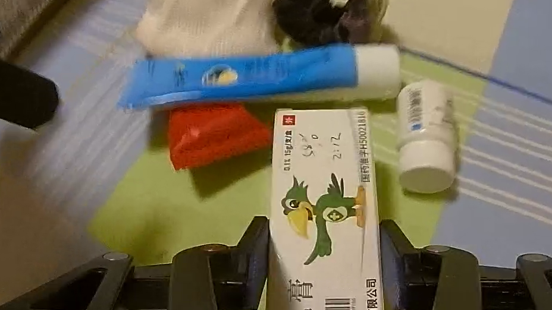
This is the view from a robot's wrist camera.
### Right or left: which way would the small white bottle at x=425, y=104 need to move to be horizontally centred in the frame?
left

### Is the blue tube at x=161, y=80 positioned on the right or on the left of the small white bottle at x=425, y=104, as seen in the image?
left

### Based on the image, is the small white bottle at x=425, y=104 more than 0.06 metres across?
No

